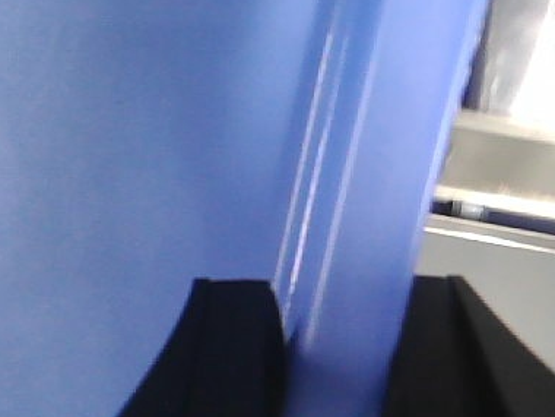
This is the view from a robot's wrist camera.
Question: The spot at <66, 66> and the spot at <376, 49>: which one is nearer to the camera?
Answer: Going with the spot at <376, 49>.

Question: So how far away from us is the spot at <47, 144> in this picture?
Answer: Roughly 7.0 inches.

Question: What's the camera depth reading for the spot at <164, 12>?
Answer: About 6.9 inches from the camera.

Question: Which sits further from the lens, the spot at <408, 19> or the spot at <50, 269>?
Answer: The spot at <50, 269>.

Question: Report the depth value at the spot at <338, 356>.
Answer: It's about 3.9 inches away.

Question: Straight-line distance, the spot at <164, 12> to the spot at <47, 144>?
Answer: Approximately 1.7 inches.

